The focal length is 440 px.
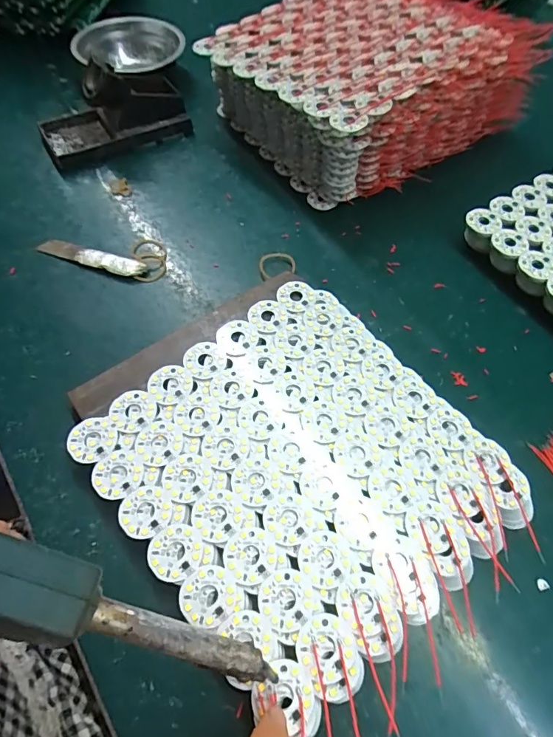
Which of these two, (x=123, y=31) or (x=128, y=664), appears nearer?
(x=128, y=664)

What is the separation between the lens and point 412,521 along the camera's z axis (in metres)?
0.27

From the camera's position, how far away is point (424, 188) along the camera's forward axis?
17.34 inches

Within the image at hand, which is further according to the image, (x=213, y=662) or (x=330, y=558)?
(x=330, y=558)

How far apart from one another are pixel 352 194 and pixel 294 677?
0.39 meters

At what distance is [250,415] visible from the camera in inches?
11.94

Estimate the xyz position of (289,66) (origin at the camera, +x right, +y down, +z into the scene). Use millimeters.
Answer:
(13, -283, 405)

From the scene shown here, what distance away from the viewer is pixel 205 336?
1.118 feet

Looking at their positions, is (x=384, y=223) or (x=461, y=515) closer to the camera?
(x=461, y=515)

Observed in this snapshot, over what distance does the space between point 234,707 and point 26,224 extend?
0.41m

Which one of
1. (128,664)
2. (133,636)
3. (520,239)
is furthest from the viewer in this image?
(520,239)

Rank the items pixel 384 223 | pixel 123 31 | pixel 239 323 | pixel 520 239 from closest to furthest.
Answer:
pixel 239 323 < pixel 520 239 < pixel 384 223 < pixel 123 31

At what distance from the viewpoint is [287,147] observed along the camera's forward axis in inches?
17.82

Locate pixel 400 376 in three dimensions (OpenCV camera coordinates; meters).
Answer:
(0.092, 0.006, 0.322)

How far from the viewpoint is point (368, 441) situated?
0.969 feet

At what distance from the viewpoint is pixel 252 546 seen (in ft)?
0.86

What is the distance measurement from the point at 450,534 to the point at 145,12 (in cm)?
63.5

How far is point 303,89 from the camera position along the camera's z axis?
15.13 inches

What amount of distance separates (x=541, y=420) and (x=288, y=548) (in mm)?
216

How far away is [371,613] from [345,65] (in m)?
0.44

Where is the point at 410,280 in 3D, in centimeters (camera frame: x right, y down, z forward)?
(12.3, -8.1, 39.7)

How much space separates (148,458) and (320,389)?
5.01 inches

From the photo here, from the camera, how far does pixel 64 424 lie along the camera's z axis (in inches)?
12.47
